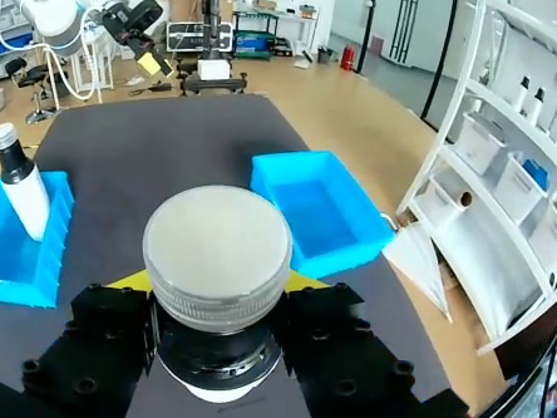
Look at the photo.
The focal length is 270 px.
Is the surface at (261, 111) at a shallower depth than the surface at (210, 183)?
Nope
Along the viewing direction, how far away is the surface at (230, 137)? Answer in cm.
61.8
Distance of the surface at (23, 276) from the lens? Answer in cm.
25.1
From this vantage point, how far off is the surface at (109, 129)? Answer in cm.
54.6
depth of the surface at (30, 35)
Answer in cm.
198.6
